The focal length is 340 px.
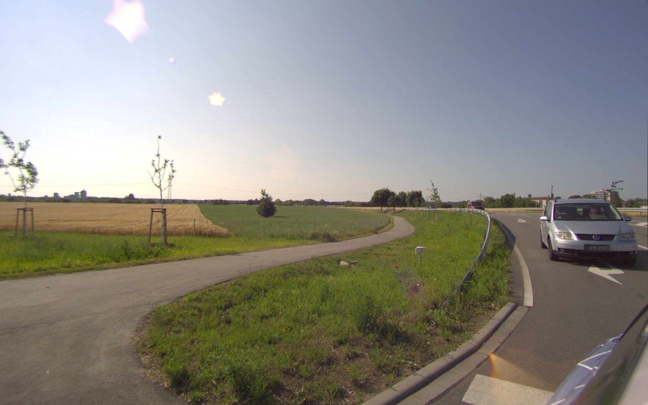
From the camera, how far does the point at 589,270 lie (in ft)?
24.4

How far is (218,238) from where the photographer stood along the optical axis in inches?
805

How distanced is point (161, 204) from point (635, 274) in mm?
16343

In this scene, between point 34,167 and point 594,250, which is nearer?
point 594,250

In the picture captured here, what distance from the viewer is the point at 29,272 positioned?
8.77 meters

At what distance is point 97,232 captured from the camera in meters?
22.4

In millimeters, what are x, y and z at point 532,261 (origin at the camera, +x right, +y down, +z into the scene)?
(5482, 1556, 8625)

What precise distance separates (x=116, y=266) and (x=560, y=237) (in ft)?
40.0

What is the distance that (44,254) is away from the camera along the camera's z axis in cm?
1056

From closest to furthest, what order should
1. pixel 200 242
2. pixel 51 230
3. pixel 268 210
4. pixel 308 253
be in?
pixel 308 253 → pixel 200 242 → pixel 51 230 → pixel 268 210

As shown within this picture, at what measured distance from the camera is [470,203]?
136 ft

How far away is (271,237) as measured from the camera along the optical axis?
21534 mm

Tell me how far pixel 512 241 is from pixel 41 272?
1532cm

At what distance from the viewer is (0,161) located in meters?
18.3

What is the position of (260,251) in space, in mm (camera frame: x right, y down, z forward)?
(-2490, 2125, 14056)

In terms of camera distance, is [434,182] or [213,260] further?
[434,182]

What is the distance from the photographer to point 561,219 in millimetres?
9105

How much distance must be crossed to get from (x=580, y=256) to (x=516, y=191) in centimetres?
7257

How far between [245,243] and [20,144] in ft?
45.2

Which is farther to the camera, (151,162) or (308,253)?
(151,162)

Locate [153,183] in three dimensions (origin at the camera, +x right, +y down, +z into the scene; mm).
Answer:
(-7687, -693, 15517)

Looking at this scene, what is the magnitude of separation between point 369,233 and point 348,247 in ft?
50.4

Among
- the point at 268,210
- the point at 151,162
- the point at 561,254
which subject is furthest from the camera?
the point at 268,210
